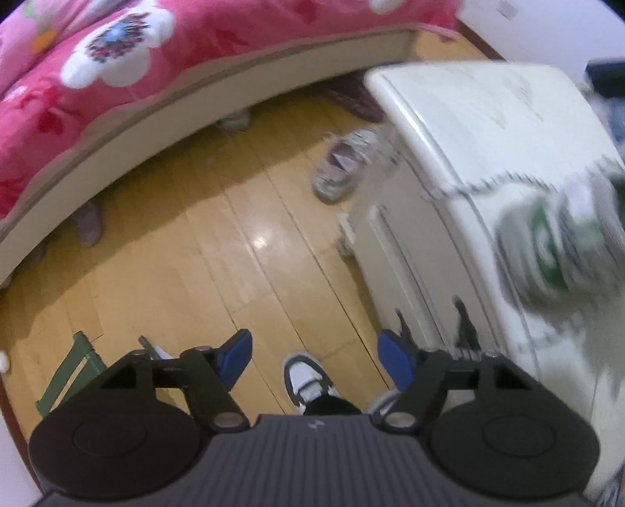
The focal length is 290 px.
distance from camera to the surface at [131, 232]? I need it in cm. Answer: Measured from the camera, the surface at [131, 232] is 75.9 centimeters away.
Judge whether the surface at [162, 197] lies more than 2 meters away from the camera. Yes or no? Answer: No
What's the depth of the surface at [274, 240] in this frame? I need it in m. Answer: The camera is separated from the surface at [274, 240] by 0.776 meters.
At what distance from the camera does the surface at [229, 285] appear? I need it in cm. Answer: Along the camera's viewing axis, the surface at [229, 285] is 74.8 centimeters out.
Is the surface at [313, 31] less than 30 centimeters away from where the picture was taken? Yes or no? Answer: No
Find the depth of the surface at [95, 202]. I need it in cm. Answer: The distance from the camera to the surface at [95, 202] is 74.8 centimeters.
